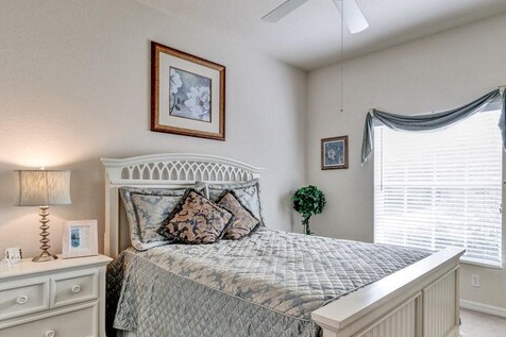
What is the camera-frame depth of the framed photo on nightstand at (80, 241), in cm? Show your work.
Edges: (80, 220), (80, 257)
Real size across the line of sight ≈ 26.7 cm
Apparent size = 257 - 220 = 37 px
Focal length ≈ 330 px
Depth = focal length · real size / apparent size = 330 · 26.7 / 37 = 238.1 cm
